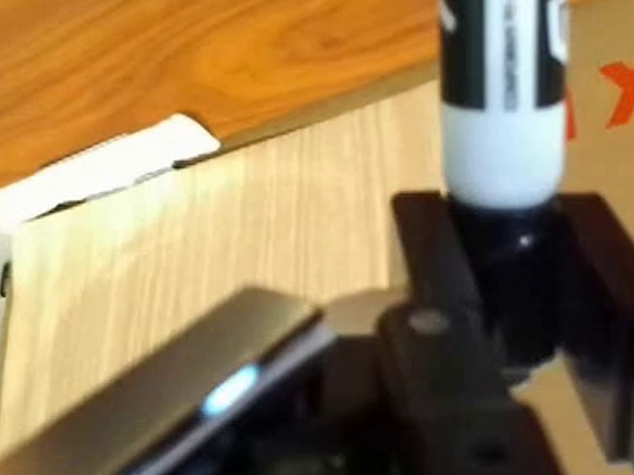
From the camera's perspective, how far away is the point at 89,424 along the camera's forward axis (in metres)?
0.111

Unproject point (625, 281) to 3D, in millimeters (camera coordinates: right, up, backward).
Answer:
(37, -5, -142)

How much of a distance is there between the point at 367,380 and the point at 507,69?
49mm

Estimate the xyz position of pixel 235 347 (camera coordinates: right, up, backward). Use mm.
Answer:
(-8, -11, -122)

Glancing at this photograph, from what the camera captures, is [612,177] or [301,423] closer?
[301,423]

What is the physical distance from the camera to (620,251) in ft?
0.492

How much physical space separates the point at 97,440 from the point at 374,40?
306 mm

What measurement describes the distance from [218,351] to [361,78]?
0.304m

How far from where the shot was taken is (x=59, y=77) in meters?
0.425

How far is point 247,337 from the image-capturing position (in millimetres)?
124

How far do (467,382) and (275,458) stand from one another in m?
0.022

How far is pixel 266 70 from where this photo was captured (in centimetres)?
41.6

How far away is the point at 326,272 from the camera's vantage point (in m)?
0.406

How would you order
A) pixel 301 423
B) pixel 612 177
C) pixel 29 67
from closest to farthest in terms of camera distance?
pixel 301 423, pixel 612 177, pixel 29 67

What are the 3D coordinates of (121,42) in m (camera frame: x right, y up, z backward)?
(-0.069, 0.069, -0.405)

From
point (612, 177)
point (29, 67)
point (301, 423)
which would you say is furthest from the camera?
point (29, 67)

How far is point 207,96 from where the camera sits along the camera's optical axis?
0.431 m

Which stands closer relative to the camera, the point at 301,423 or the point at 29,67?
the point at 301,423

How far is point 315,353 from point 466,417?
0.024 meters

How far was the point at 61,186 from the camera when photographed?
0.490 metres

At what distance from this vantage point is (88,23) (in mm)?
397
